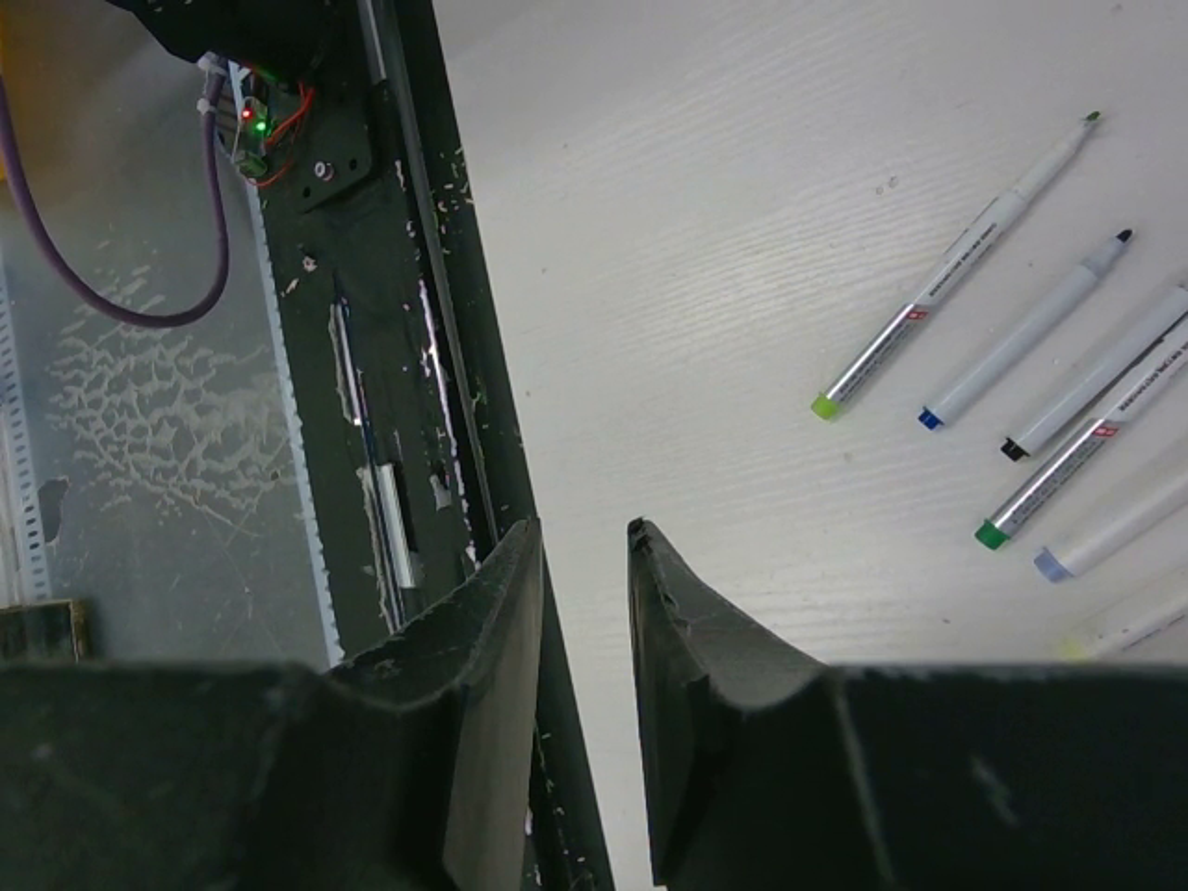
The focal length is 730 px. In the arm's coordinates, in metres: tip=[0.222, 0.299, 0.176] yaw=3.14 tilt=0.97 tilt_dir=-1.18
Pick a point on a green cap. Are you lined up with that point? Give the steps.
Green cap: at (992, 537)
Spot straight below the gripper: (788, 479)
Gap right in the picture ≈ 0.074 m
Gap up in the picture ≈ -0.017 m
Picture right, in the arm's axes = (cos(yaw), sin(yaw)) = (cos(3.14), sin(3.14)) = (-1.000, 0.002)
Picture up, in the arm's axes = (-sin(yaw), cos(yaw)) = (-0.002, -1.000)
Move = gap right × picture right + gap up × picture up = 0.074 × (-1.000, 0.002) + (-0.017) × (-0.002, -1.000) = (-0.074, 0.017) m
New position = tip + move = (0.222, 0.299) + (-0.074, 0.017) = (0.148, 0.316) m
Distance to move = √((-0.074)² + 0.017²) = 0.076 m
Lined up (within 0.02 m)? 0.076 ≥ 0.02, so no
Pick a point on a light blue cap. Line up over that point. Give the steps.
Light blue cap: at (1053, 570)
Spot straight below the gripper: (788, 479)
Gap right in the picture ≈ 0.092 m
Gap up in the picture ≈ -0.028 m
Picture right, in the arm's axes = (cos(yaw), sin(yaw)) = (cos(3.14), sin(3.14)) = (-1.000, 0.002)
Picture up, in the arm's axes = (-sin(yaw), cos(yaw)) = (-0.002, -1.000)
Move = gap right × picture right + gap up × picture up = 0.092 × (-1.000, 0.002) + (-0.028) × (-0.002, -1.000) = (-0.092, 0.028) m
New position = tip + move = (0.222, 0.299) + (-0.092, 0.028) = (0.130, 0.327) m
Distance to move = √((-0.092)² + 0.028²) = 0.096 m
Lined up before moving (within 0.02 m)? 0.096 ≥ 0.02, so no
